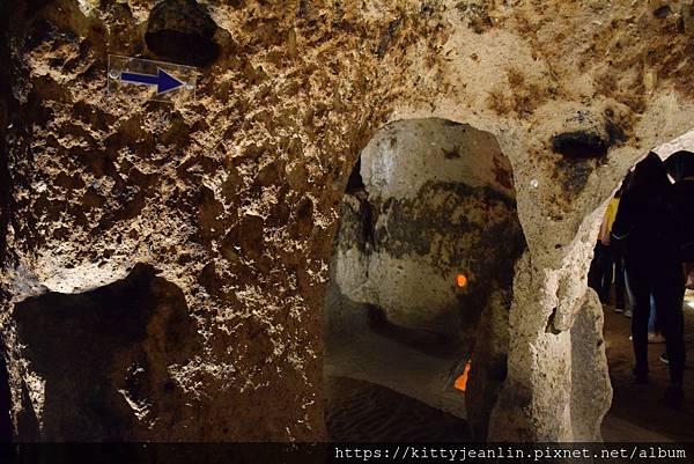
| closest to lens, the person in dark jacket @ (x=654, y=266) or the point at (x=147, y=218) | The point at (x=147, y=218) |
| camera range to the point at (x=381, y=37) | 3.24 m |
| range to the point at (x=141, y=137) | 2.80 m |
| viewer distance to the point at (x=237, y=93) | 2.90 m |
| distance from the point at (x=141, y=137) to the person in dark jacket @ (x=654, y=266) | 3.40 m |
